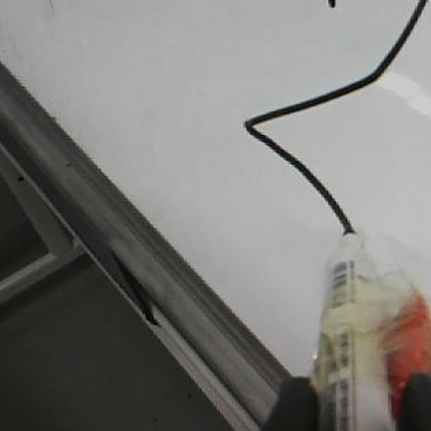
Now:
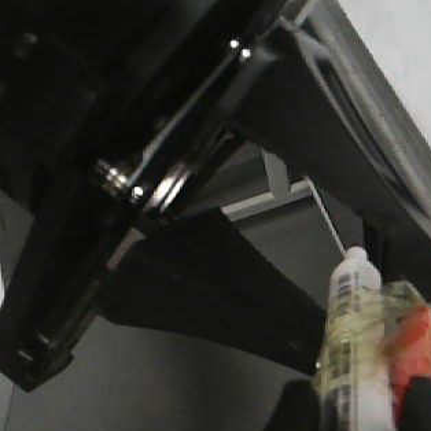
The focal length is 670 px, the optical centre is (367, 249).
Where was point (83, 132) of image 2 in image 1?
moved
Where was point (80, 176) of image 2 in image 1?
moved
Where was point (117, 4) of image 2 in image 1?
moved
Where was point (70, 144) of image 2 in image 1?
moved
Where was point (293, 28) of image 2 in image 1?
moved
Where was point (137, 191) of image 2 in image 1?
moved
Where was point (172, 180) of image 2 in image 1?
moved
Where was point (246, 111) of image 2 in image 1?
moved
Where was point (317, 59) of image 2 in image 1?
moved
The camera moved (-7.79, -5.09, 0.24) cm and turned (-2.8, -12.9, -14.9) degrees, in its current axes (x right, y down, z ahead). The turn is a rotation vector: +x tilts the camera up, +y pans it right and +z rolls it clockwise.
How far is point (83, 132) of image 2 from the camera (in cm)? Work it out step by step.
Match in image 1: it moved, so can't triangulate
Depth by eye ~ 14.6 cm
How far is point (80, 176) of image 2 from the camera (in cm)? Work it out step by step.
Match in image 1: it moved, so can't triangulate
Depth by eye ~ 15.0 cm
